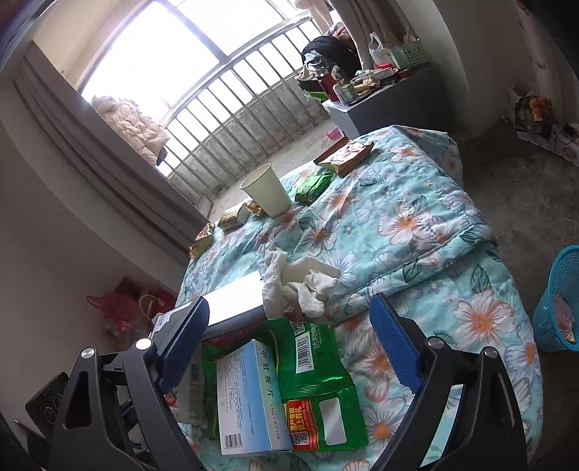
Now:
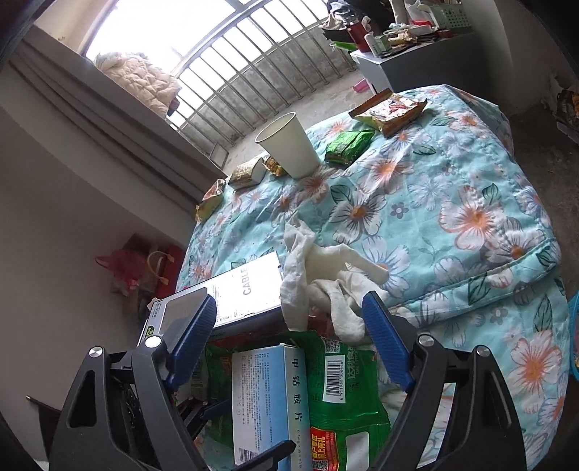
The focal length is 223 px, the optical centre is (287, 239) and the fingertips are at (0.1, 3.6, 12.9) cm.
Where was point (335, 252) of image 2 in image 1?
[301, 261]
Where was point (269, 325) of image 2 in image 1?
[253, 321]
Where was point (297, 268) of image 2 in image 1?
[273, 273]
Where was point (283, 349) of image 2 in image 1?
[254, 344]
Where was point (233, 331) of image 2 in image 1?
[225, 328]
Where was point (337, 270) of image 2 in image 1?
[304, 275]
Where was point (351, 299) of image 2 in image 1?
[315, 293]
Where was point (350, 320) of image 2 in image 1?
[313, 303]
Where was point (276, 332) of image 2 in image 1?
[259, 326]
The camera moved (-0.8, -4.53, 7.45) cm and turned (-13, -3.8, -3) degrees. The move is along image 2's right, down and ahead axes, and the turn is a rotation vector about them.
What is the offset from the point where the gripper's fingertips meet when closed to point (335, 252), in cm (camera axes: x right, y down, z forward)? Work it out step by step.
Same point in image 1: (301, 261)
Lens distortion: small
Corrected for the turn = (301, 261) rotated by (13, 3.8, 3) degrees = (316, 211)
Disparity in y = 211 - 252 = -41 px
Pixels from centre = 211 - 239 = -28 px
Depth = (focal length · move down - pixels from centre · move ahead) / disparity = (223 · (-4.53) - (-28) · 7.45) / (-41) = (-1010.19 - (-208.6)) / (-41) = -801.59 / (-41) = 19.6 cm
Right of the camera = (x - centre x) · depth / focal length = (335 - 287) · 19.6 / 223 = 4.2 cm
Down from the camera = (y - centre y) · depth / focal length = (252 - 239) · 19.6 / 223 = 1.1 cm
Offset = (right, down, depth) - fingertips = (4.2, 1.1, 19.6) - (0.1, 3.6, 12.9) = (4.1, -2.5, 6.7) cm
Is that point where the fingertips would close? no
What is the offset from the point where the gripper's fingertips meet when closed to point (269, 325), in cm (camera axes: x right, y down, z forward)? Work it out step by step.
Same point in image 1: (253, 321)
Lens distortion: small
Corrected for the turn = (253, 321) rotated by (13, 3.8, 3) degrees = (267, 265)
Disparity in y = 265 - 325 = -60 px
Pixels from centre = 265 - 239 = 26 px
Depth = (focal length · move down - pixels from centre · move ahead) / disparity = (223 · (-4.53) - 26 · 7.45) / (-60) = (-1010.19 - 193.7) / (-60) = -1203.89 / (-60) = 20.1 cm
Right of the camera ≈ -1.7 cm
Down from the camera ≈ 8.2 cm
Offset = (right, down, depth) - fingertips = (-1.7, 8.2, 20.1) - (0.1, 3.6, 12.9) = (-1.8, 4.6, 7.2) cm
Is that point where the fingertips would close? no
